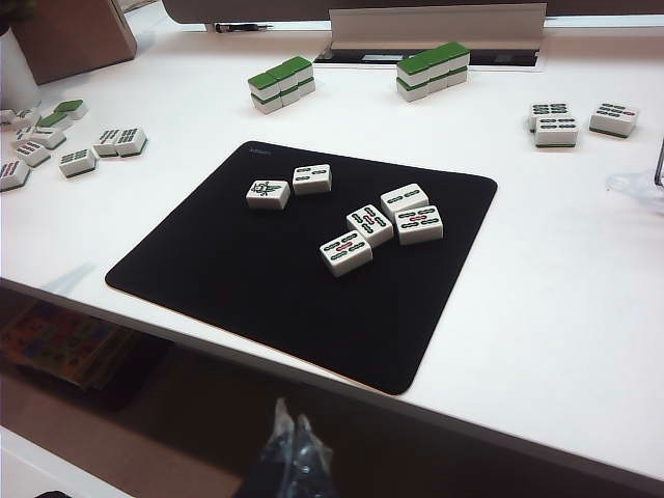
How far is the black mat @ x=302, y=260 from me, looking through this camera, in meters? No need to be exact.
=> The depth is 0.50 meters.
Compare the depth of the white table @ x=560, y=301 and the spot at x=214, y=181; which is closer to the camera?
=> The white table @ x=560, y=301 sits closer.
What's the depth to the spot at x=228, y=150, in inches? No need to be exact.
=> The depth is 27 inches.
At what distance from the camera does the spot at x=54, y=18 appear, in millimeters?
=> That's 920 millimeters.
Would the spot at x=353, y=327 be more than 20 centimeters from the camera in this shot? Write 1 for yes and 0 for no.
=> 1
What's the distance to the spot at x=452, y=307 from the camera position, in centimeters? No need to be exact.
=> 43 centimeters or so.
